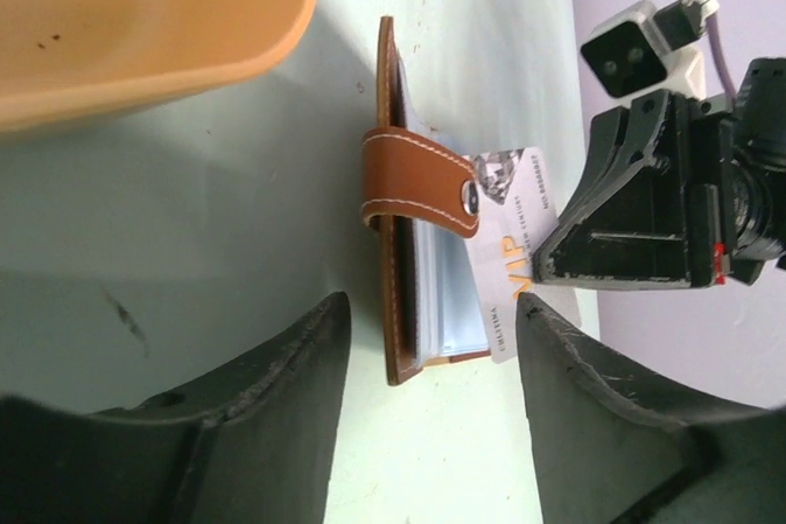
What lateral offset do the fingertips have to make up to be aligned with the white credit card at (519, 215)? 3.7 cm right
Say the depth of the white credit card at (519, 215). 21.5 cm
